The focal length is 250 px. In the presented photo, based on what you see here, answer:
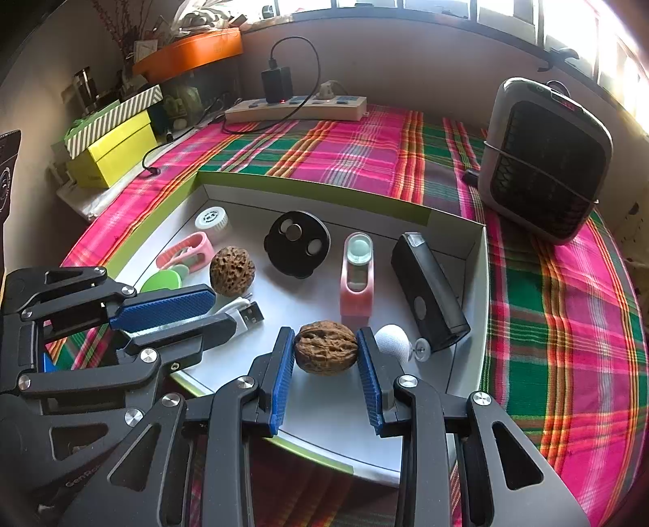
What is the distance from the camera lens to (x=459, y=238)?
5.75 inches

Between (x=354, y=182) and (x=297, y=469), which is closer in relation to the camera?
(x=297, y=469)

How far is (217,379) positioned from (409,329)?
0.372ft

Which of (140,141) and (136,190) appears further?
(140,141)

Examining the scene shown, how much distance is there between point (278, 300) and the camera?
0.15 m

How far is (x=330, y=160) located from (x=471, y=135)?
263mm

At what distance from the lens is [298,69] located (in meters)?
0.41

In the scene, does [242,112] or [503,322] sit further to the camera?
[242,112]

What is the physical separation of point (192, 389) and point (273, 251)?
3.93 inches

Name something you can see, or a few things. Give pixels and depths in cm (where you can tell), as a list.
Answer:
- pale button [359, 249]: 14.3 cm
- small white ball [392, 343]: 10.9 cm
- black rectangular case [430, 290]: 11.8 cm
- smooth wrinkled walnut [325, 347]: 10.6 cm
- pitted brown walnut [232, 270]: 13.9 cm
- pink-and-green plaid cloth [568, 308]

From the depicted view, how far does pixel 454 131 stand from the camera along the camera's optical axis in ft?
1.04

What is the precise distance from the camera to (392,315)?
5.54 inches

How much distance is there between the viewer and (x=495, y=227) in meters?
0.18

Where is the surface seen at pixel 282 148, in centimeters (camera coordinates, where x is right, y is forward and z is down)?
(-4.9, 28.2, -15.3)

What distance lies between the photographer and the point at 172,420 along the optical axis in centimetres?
5.6

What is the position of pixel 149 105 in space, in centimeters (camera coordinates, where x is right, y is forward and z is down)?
(-33.7, 31.7, -32.5)

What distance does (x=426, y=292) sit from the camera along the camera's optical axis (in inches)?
4.75

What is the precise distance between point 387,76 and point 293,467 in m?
0.57
